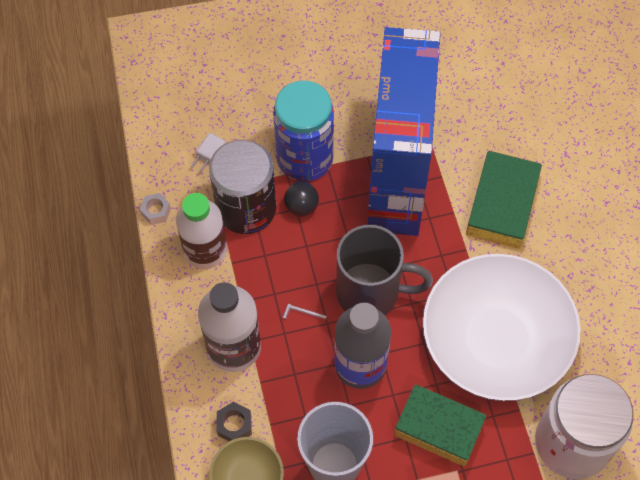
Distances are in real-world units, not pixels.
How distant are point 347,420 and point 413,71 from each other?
1.270 ft

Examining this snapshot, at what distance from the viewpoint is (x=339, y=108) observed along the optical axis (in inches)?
60.50

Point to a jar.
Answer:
[304,130]

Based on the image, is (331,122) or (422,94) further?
(331,122)

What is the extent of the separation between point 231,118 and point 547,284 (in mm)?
452

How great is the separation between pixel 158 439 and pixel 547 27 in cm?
92.5

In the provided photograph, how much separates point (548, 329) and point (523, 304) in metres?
0.042

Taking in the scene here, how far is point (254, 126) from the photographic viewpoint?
1526 mm

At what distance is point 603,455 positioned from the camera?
123.9 cm

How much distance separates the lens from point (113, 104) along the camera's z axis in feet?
7.421

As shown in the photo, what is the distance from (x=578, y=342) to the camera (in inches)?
53.19

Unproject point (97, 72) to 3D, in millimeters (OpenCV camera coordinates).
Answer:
(-426, -321, 2293)

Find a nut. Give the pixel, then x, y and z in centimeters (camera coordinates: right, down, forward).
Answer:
(229, 412), at (-10.2, 19.4, 134.9)

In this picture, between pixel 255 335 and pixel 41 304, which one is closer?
pixel 255 335

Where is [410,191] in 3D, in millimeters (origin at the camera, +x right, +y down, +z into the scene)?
(102, -55, 1355)

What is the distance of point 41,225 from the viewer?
84.81 inches

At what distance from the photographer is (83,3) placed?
236.2 centimetres

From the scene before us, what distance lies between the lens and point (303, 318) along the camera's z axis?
141.2cm

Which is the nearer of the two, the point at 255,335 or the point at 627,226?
the point at 255,335
